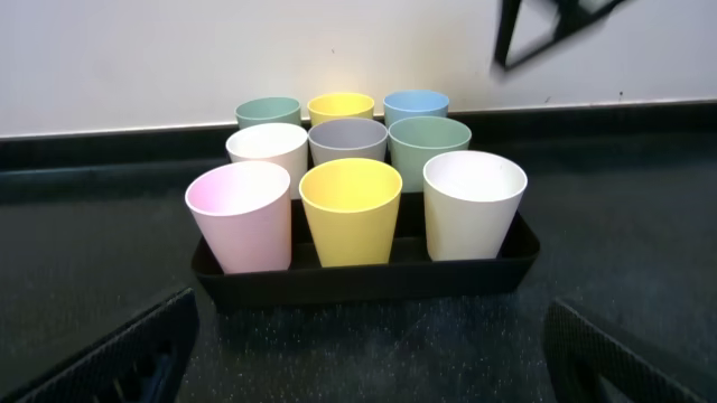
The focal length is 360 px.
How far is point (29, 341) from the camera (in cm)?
26.7
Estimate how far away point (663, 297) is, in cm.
28.1
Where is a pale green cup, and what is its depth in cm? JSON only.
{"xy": [427, 136], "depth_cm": 37.1}
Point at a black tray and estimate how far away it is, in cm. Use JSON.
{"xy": [415, 278], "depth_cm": 27.2}
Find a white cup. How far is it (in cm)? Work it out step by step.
Pixel: (474, 180)
Endpoints: (474, 152), (478, 259)
Span in the image = √((478 − 474)² + (259 − 152)²) = 107 px
True span ≈ 8.5 cm
Distance from the camera = focal length × true span ÷ span in the image = 360 × 8.5 ÷ 107 = 28.6 cm
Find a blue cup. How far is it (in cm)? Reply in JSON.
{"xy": [415, 102], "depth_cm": 44.5}
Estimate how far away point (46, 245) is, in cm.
36.5
